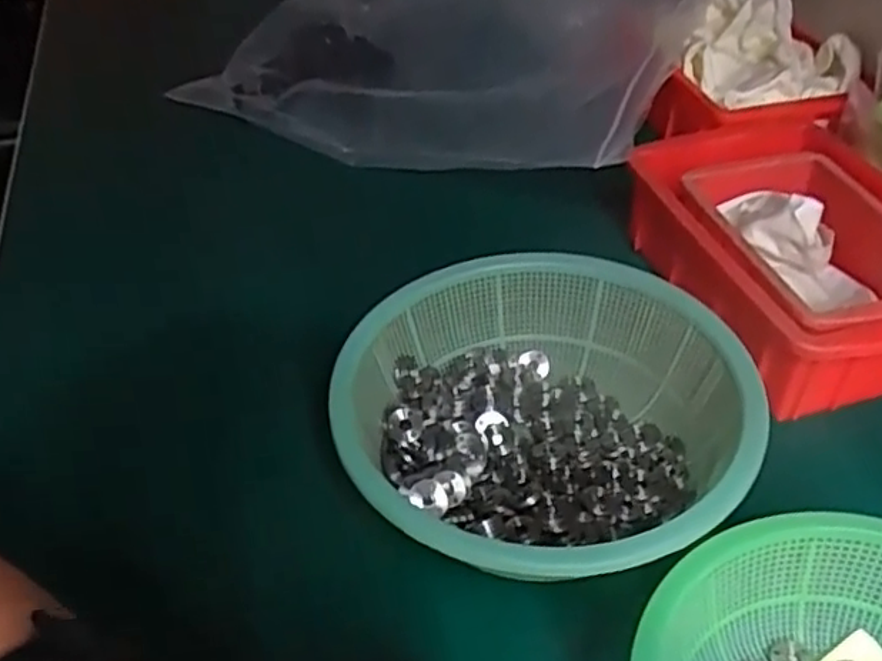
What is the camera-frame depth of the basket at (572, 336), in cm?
37.9
